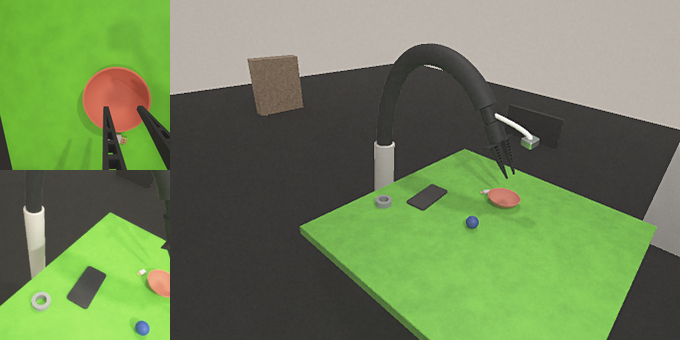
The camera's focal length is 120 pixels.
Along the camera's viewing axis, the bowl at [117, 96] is 225 millimeters out.
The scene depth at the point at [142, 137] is 226 millimeters.
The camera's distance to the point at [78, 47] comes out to 235 millimeters.
